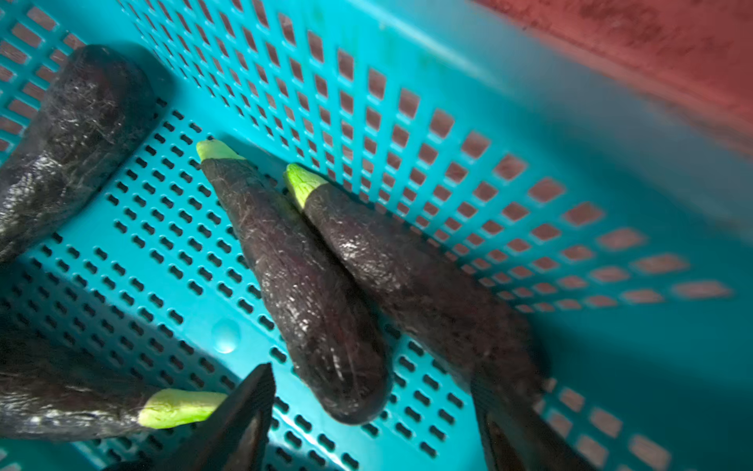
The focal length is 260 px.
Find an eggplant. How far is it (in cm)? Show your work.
Position in the image: (315, 305)
Endpoints: (250, 163), (369, 420)
Size in pixels = √((369 − 250)² + (420 − 163)²) = 283 px
Actual size ≈ 13.6 cm
Distance from the camera = focal length × actual size / size in pixels = 260 × 13.6 / 283 = 12.5 cm
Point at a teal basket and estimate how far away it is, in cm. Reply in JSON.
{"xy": [573, 197], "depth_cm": 6.6}
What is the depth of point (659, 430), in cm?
8.2
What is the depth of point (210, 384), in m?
0.146
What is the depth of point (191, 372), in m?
0.148
